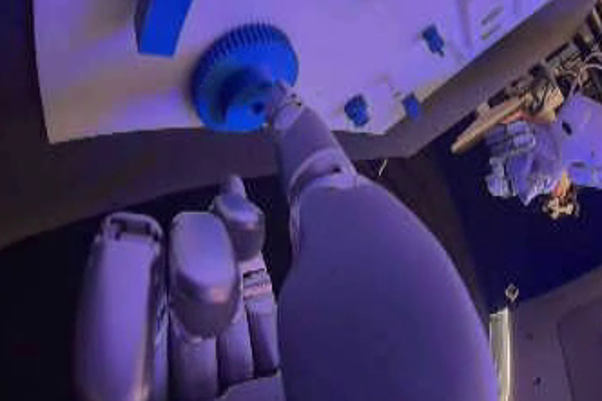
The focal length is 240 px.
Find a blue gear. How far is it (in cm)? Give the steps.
Position in the image: (236, 78)
Edges: (206, 126), (277, 30)
Span in the image = sqrt((277 - 206)^2 + (126 - 30)^2) = 119 px
Actual span ≈ 5.7 cm
Depth = focal length * actual span / span in the image = 240 * 5.7 / 119 = 11.5 cm
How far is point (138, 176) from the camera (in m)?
0.163
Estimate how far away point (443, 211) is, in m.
1.941
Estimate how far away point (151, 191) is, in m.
0.195
